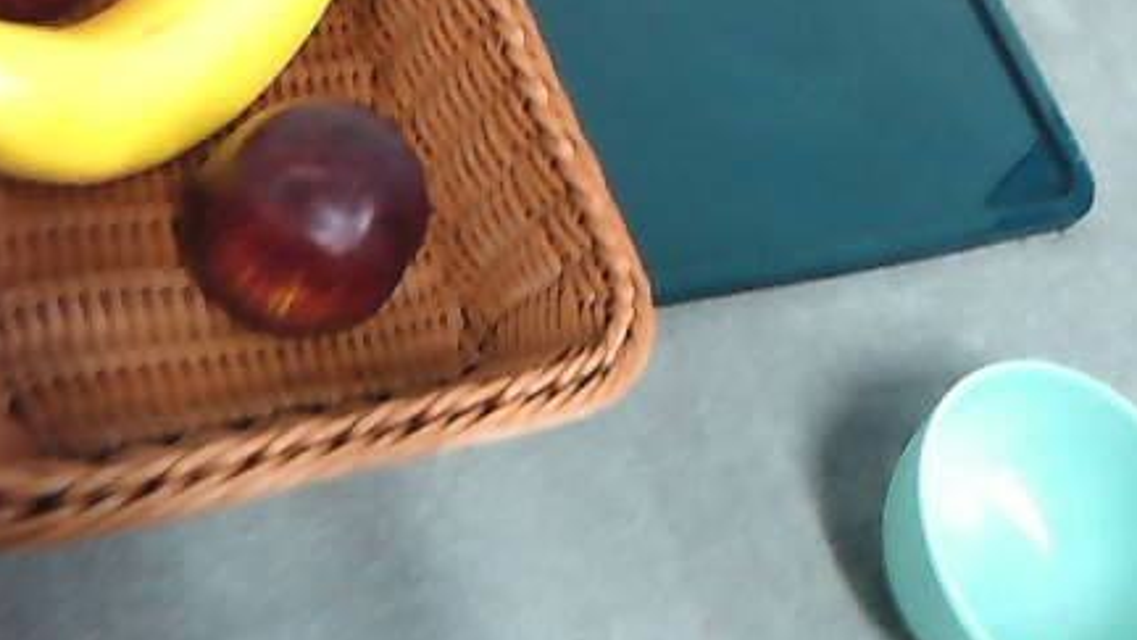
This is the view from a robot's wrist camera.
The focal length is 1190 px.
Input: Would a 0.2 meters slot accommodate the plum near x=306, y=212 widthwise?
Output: Yes
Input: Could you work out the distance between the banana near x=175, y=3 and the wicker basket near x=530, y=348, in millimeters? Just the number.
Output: 134
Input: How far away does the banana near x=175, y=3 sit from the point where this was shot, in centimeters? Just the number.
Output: 32.9
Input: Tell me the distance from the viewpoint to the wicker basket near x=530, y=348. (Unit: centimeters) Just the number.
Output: 35.1
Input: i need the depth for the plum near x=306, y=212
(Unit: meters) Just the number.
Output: 0.302
